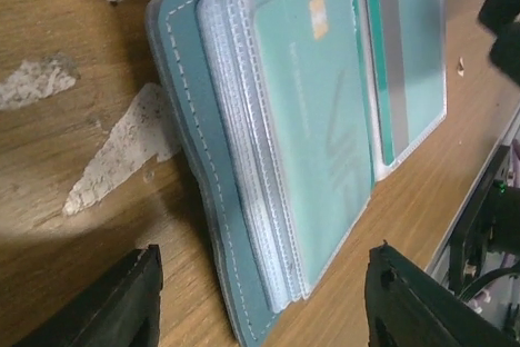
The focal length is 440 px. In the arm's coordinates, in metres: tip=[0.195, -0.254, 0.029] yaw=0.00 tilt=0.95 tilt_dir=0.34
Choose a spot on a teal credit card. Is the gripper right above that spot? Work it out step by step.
Teal credit card: pixel (303, 21)
Spot straight below the gripper: (204, 252)
Gap right in the image ≈ 0.028 m
Gap up in the image ≈ 0.055 m
Image right, in the arm's axes = (cos(yaw), sin(yaw)) = (cos(0.00), sin(0.00)) = (1.000, 0.000)
Image up, in the arm's axes = (-sin(yaw), cos(yaw)) = (0.000, 1.000)
Move = gap right * image right + gap up * image up = 0.028 * (1.000, 0.000) + 0.055 * (0.000, 1.000) = (0.028, 0.055) m
New position = tip + move = (0.195, -0.254) + (0.028, 0.055) = (0.223, -0.199) m
Distance to move = sqrt(0.028^2 + 0.055^2) = 0.062 m
Lined up (within 0.02 m)? 0.062 >= 0.02, so no
